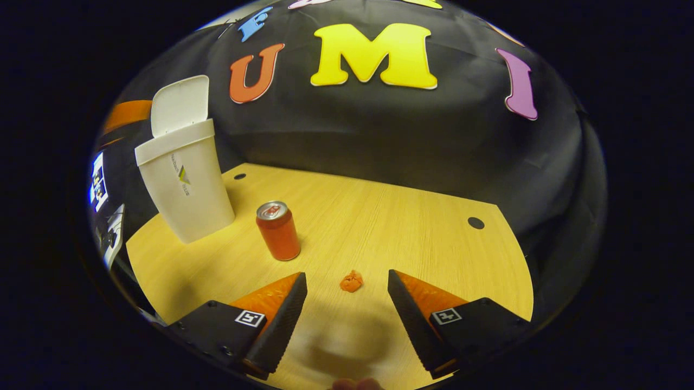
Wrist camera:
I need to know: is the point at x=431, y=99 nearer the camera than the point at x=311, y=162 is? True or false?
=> true
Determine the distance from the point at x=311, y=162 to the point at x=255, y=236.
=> 378 mm
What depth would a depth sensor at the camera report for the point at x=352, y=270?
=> 288 mm
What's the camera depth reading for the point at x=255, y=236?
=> 346 mm
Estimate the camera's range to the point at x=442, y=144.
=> 425 mm
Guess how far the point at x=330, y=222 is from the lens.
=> 403 mm
